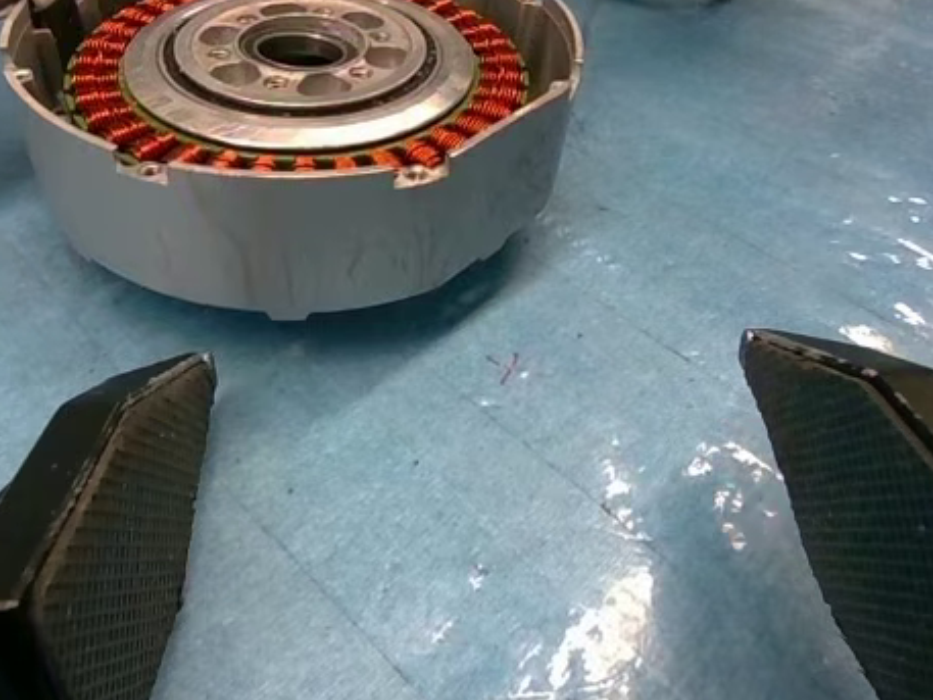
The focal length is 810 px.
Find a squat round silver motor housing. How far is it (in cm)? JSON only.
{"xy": [276, 243], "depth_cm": 10.8}
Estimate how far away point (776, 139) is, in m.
0.19
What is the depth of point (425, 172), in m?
0.11
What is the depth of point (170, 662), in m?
0.09
